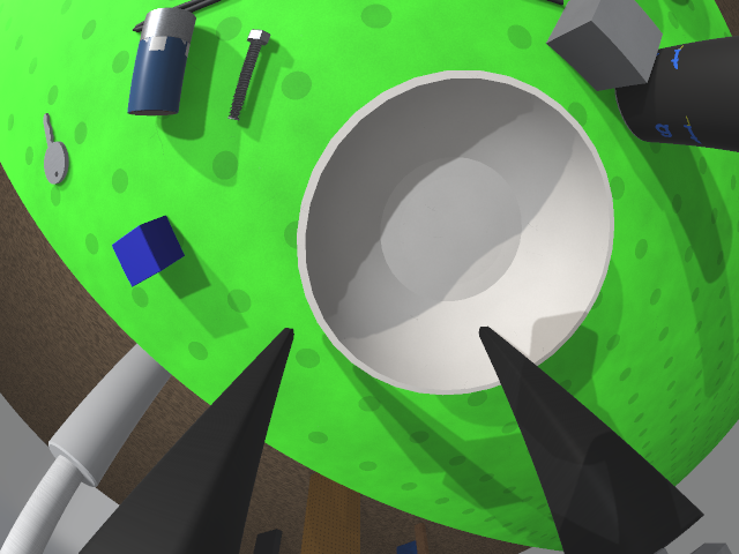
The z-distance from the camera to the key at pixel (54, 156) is 11.4 cm.
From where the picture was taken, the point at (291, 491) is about 166.9 cm away.
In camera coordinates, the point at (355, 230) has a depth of 13.1 cm.
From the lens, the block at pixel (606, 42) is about 7.7 cm away.
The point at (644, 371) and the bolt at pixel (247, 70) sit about 35.1 cm from each other.
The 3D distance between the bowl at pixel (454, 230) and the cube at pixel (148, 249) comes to 14.4 cm.
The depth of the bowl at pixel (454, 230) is 14.0 cm.
